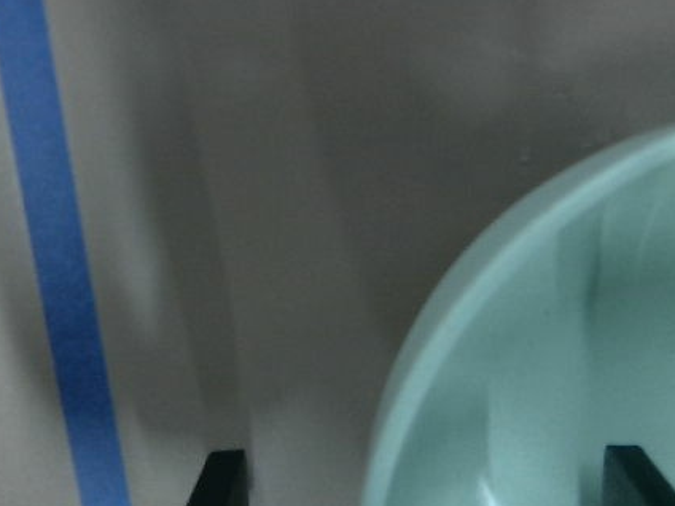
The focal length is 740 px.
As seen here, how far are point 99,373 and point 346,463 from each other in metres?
0.06

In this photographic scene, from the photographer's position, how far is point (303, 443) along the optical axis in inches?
6.39

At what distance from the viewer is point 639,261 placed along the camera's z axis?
147mm

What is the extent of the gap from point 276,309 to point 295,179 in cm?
2.8

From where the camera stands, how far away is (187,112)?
143 millimetres

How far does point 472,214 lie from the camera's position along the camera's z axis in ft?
0.50

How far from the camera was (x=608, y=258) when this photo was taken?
5.74 inches

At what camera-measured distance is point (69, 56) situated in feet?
0.45

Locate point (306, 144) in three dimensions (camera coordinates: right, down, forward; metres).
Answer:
(-0.006, -0.022, 0.146)

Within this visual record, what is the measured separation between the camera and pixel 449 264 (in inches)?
6.10

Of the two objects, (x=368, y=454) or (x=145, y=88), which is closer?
(x=145, y=88)

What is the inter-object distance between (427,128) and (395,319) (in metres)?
0.04

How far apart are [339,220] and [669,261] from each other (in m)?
0.07

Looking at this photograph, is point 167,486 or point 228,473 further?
point 167,486

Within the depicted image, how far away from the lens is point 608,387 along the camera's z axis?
0.511ft

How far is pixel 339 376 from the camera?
159 mm

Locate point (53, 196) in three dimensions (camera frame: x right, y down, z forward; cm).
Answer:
(-5.5, -1.1, 14.4)

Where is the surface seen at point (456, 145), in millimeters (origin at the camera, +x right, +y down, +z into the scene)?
(24, -22, 149)

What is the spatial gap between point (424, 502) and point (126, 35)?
10.4cm
